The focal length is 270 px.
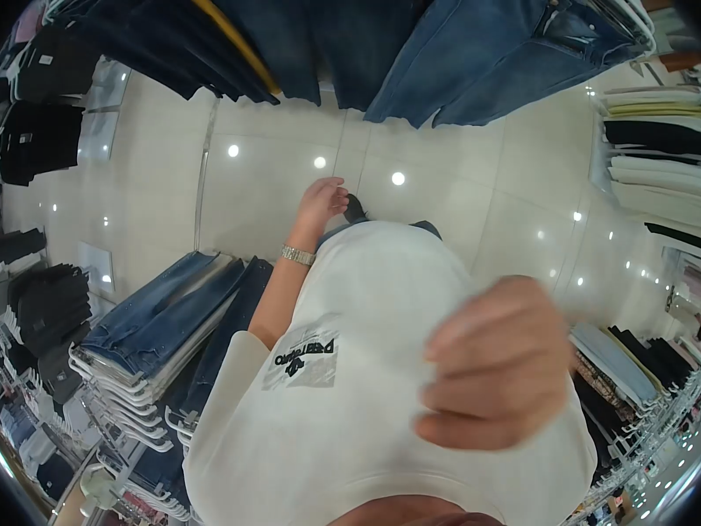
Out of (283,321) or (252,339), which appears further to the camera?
(283,321)

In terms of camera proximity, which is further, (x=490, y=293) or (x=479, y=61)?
(x=479, y=61)

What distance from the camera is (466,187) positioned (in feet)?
4.51

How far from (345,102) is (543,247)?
152.0 centimetres

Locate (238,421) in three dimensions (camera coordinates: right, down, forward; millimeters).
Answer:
(-105, 149, 202)

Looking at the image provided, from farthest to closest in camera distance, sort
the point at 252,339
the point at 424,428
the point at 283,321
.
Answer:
the point at 283,321 → the point at 252,339 → the point at 424,428

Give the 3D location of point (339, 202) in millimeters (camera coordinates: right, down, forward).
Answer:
(-22, -121, 529)

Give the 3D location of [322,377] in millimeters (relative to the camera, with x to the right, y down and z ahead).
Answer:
(-24, 100, 219)

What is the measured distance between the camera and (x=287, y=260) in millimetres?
459

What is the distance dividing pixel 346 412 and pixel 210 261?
1.35 m

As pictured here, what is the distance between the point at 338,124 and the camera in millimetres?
1401

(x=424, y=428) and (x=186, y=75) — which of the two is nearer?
(x=424, y=428)

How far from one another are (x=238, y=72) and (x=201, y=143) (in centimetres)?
79.9

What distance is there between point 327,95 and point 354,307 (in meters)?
1.23

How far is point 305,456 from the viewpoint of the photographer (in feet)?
0.54

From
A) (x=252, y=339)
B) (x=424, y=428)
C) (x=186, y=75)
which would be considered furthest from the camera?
(x=186, y=75)

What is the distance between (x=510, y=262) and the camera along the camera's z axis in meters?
1.43

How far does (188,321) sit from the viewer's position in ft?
2.57

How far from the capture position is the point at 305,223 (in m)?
0.47

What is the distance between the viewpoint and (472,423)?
0.301 feet

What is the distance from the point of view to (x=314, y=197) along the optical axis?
1.602ft

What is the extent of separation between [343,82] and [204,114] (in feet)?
3.38

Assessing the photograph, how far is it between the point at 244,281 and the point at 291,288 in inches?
30.87
